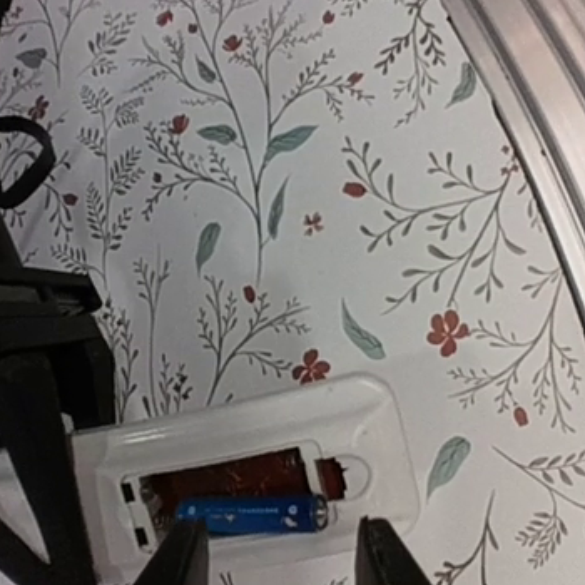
Should the end effector go left or right so it's aligned with the remote control?

Left.

How far does the TCP still need to travel forward to reach the level of the remote control, in inches? Round it.

2 inches.

What distance is the blue battery from the robot's fingertips, in inches? Round it.

2 inches.

